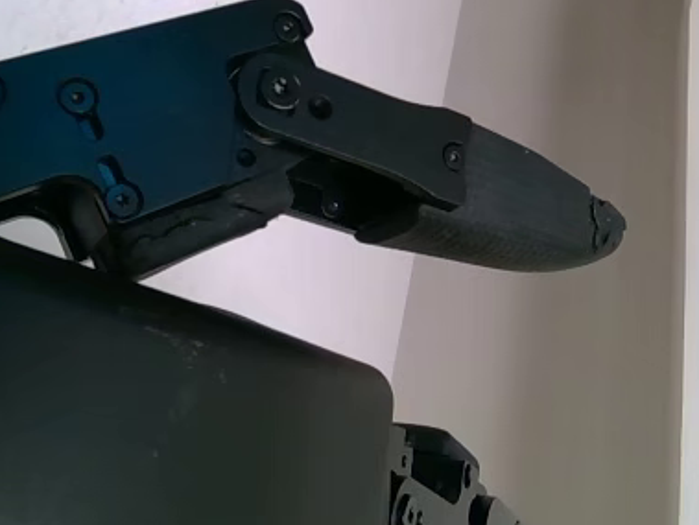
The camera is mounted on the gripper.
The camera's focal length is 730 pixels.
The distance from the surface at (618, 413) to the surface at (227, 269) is 17.8 inches.
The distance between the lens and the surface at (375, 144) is 3.7 inches.
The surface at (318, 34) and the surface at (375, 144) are 15.2 inches apart.
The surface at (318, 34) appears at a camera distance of 17.9 inches.
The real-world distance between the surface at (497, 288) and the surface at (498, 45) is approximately 10.9 inches.
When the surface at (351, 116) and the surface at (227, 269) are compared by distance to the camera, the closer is the surface at (351, 116).
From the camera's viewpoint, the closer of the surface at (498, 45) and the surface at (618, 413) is the surface at (618, 413).
